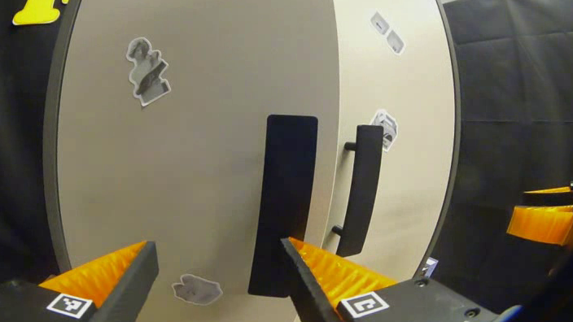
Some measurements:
Question: The spot at pixel x=376, y=220 — depth?
Answer: about 29.5 cm

Question: Tell me how far into the scene the spot at pixel x=223, y=116 sits, measured from the camera.
Answer: about 17.3 cm

Question: At what distance from the camera does the spot at pixel x=204, y=184 appear?
Answer: about 18.0 cm

Question: Where along the depth axis is the spot at pixel x=356, y=277, counting from the camera?
Answer: about 11.2 cm

Question: Find the depth of the spot at pixel x=340, y=267.
Answer: about 12.3 cm

